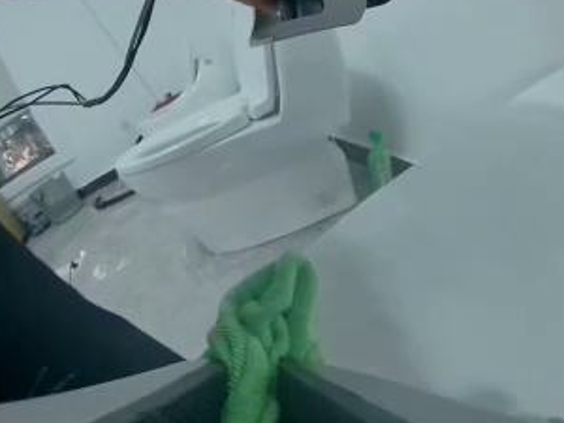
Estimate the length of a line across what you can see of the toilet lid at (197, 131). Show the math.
Real size ~ 43.7 cm
Edge pixels: (119, 170), (246, 107)
Apparent size = sqrt((246 - 119)**2 + (170 - 107)**2) = 142 px
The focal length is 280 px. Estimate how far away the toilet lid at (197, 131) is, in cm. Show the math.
Distance from the camera = focal length * real size / apparent size = 280 * 43.7 / 142 = 86.2 cm
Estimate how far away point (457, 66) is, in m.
0.594
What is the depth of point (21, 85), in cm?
200.4
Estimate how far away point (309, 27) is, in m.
0.147
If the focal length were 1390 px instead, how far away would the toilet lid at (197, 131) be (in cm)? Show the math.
Distance from the camera = focal length * real size / apparent size = 1390 * 43.7 / 142 = 427.8 cm
